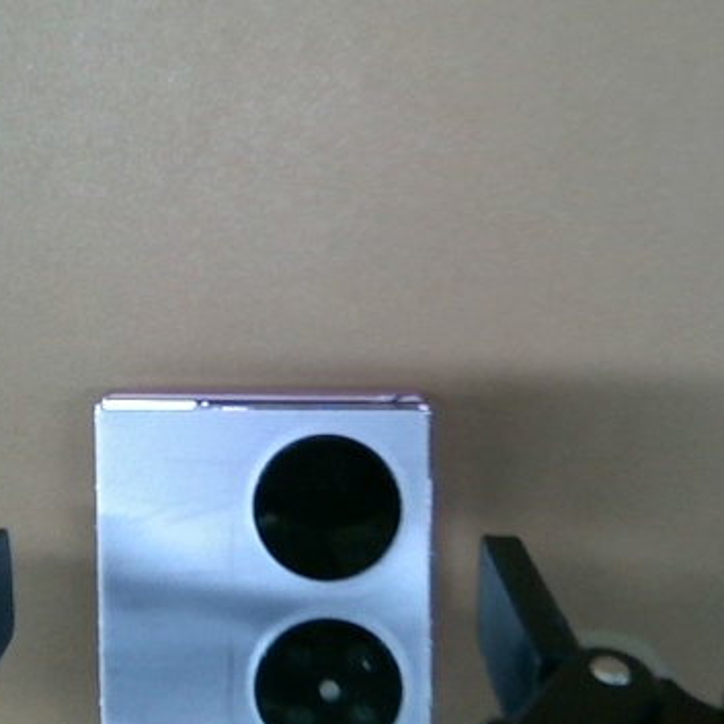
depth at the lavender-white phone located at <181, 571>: 17.4 centimeters
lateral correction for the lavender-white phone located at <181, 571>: Left 1.6 centimeters
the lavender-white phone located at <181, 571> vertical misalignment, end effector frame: Down 0.9 centimeters
